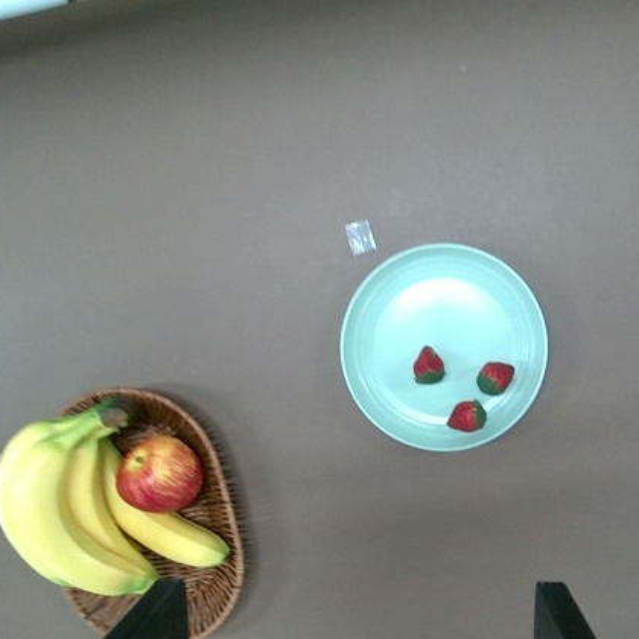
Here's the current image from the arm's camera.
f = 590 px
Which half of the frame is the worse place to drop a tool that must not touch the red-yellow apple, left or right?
Left
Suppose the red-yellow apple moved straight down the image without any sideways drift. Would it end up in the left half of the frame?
Yes
